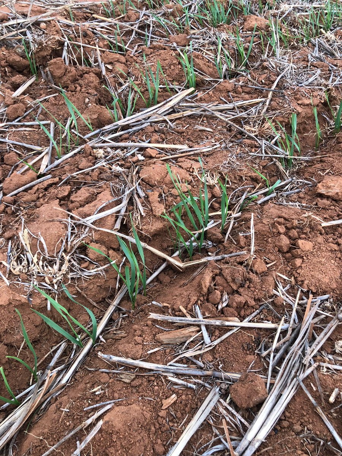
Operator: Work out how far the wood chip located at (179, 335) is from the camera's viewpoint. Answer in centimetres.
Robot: 52.7
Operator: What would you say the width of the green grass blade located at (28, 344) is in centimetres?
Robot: 0.5
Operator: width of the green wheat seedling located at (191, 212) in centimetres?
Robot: 7.6
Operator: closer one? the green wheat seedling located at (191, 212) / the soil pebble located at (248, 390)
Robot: soil pebble
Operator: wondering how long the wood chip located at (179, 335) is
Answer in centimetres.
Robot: 6.2
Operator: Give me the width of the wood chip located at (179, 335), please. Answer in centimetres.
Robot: 1.9
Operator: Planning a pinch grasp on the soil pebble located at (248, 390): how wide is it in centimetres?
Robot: 4.4
